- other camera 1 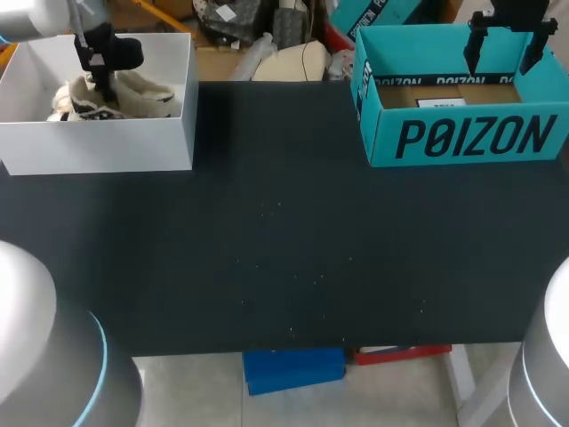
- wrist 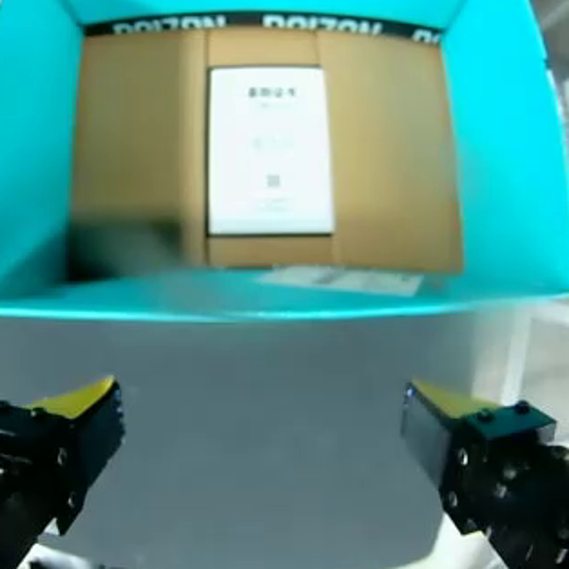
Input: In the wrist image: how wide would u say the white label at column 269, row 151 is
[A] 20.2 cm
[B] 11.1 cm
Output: [B]
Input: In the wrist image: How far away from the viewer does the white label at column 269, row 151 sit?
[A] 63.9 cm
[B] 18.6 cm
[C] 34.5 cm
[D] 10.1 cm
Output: [C]
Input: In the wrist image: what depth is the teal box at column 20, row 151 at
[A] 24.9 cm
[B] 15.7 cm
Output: [A]
